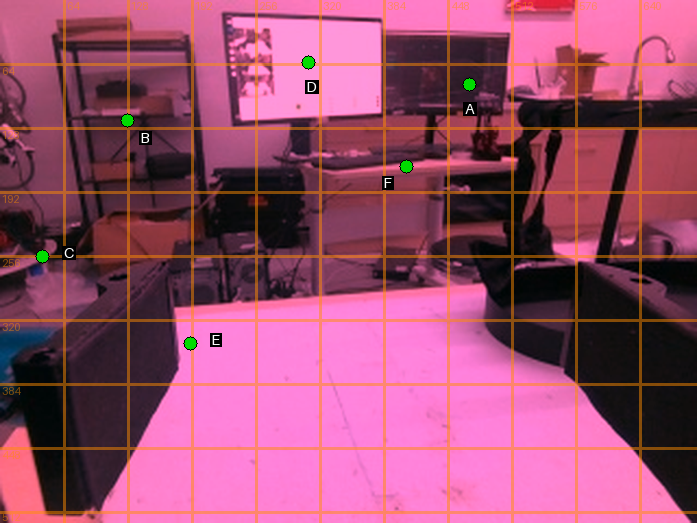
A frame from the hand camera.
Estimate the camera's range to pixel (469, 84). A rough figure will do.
Around 1.9 meters.

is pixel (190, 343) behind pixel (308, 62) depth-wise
No.

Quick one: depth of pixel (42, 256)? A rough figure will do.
I'd say 2.4 meters.

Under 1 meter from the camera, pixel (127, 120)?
No.

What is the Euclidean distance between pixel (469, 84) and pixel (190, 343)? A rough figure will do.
They're about 1.8 meters apart.

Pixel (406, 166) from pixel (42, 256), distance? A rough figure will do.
Estimated: 2.0 meters.

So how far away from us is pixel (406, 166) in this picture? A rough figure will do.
It's 1.6 meters away.

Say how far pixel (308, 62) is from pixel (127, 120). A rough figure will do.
1.7 meters or so.

